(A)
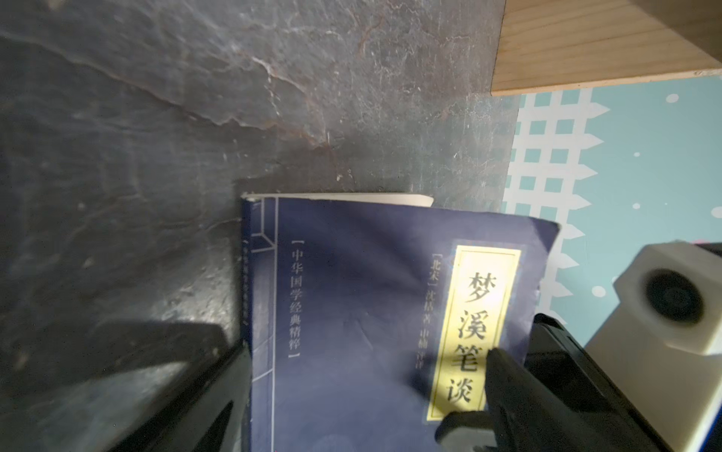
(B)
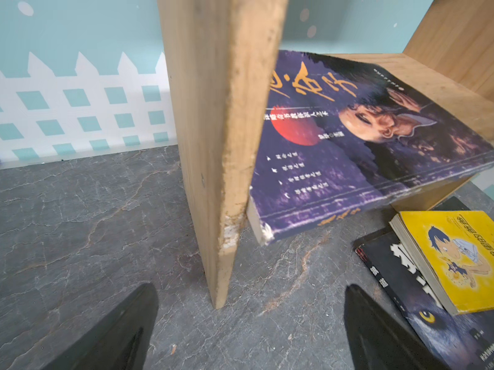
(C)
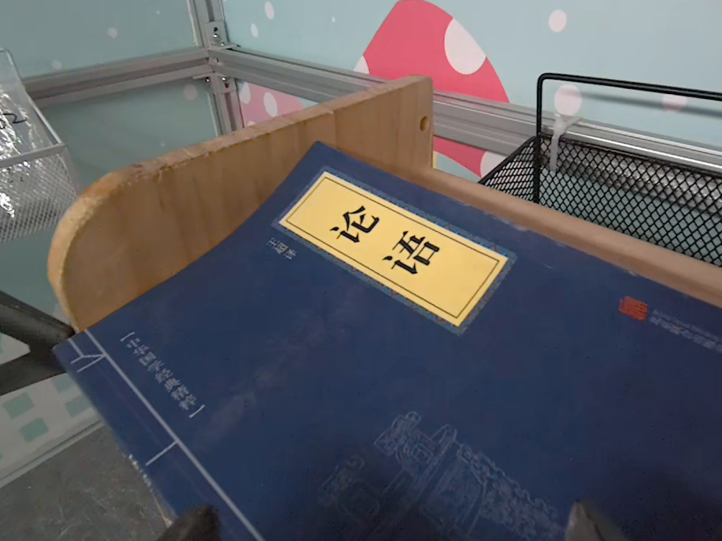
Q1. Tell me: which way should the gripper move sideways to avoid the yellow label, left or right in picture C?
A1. Left.

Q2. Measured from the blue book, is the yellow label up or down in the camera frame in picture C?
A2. Up.

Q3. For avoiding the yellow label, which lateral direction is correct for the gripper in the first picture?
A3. Left.

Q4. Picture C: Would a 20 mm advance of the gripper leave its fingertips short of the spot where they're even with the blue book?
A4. Yep.

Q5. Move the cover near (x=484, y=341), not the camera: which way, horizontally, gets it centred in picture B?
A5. Left.

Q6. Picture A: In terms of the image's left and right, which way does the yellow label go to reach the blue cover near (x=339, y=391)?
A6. Left.

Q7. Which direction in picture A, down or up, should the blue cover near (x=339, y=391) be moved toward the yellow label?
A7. Up.

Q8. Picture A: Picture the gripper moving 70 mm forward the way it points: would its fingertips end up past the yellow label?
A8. Yep.

